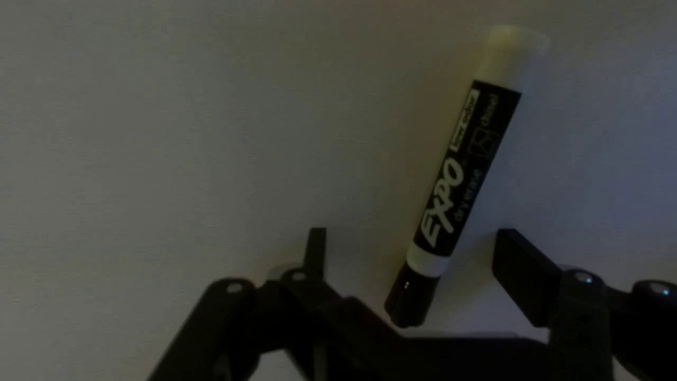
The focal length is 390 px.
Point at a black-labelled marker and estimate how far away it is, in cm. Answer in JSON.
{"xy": [465, 164], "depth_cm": 13.8}
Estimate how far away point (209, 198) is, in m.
0.166
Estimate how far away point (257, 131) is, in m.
0.155
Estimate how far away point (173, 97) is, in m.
0.152
